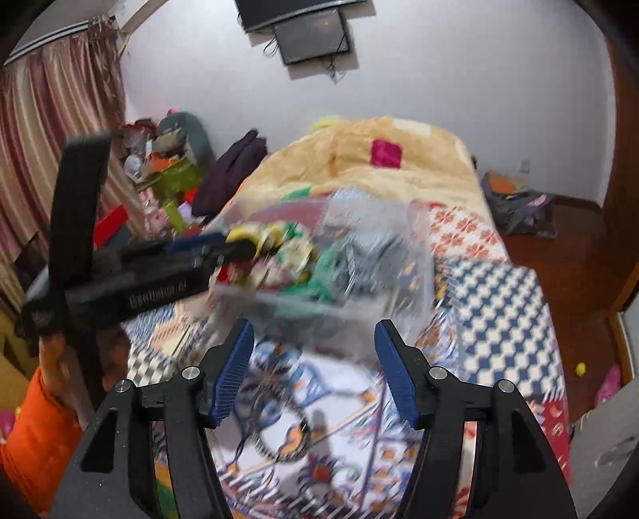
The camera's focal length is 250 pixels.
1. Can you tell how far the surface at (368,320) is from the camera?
Close to 0.160 metres.
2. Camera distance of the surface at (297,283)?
0.206 metres.
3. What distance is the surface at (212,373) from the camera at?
I'd say 0.079 metres.
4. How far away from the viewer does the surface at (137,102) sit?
Maybe 1.425 metres.
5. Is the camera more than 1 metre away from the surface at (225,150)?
yes
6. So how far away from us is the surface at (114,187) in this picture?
Roughly 1.353 metres.
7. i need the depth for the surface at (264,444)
It's roughly 0.161 metres from the lens.
